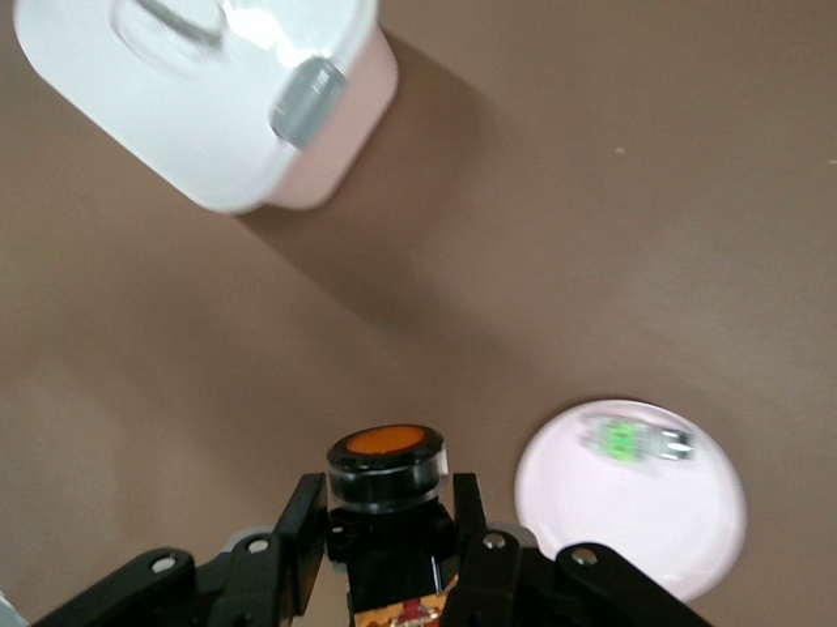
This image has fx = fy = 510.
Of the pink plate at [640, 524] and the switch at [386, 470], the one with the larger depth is the pink plate.
